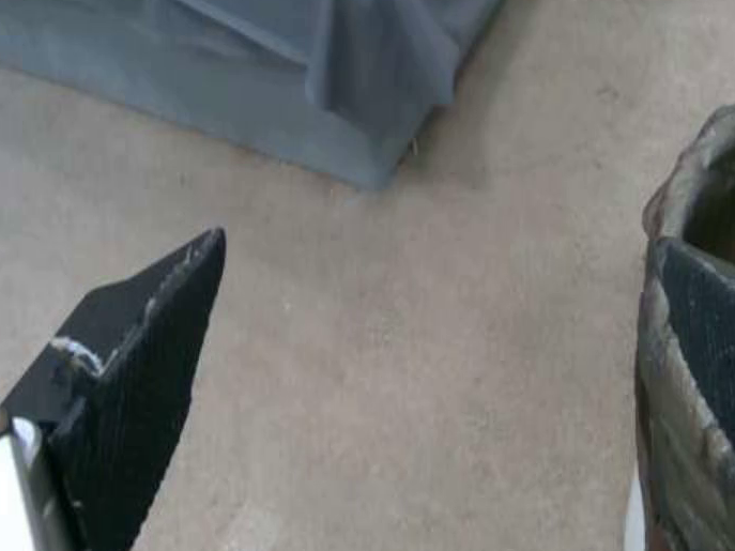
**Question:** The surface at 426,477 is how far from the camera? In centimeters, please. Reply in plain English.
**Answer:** From the viewpoint of this photo, the surface at 426,477 is 49.2 centimeters away.

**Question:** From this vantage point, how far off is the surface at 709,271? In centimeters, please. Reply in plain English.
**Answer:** From where the picture was taken, the surface at 709,271 is about 10.1 centimeters away.

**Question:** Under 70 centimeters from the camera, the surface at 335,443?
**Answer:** yes

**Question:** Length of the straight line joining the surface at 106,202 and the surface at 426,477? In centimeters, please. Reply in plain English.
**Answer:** From the surface at 106,202 to the surface at 426,477 it is 59.5 centimeters.

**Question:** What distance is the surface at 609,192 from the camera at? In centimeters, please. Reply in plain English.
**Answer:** The distance between the lens and the surface at 609,192 is 63.4 centimeters.

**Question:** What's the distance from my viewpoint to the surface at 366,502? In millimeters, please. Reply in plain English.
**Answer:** From the viewpoint of this photo, the surface at 366,502 is 490 millimeters away.

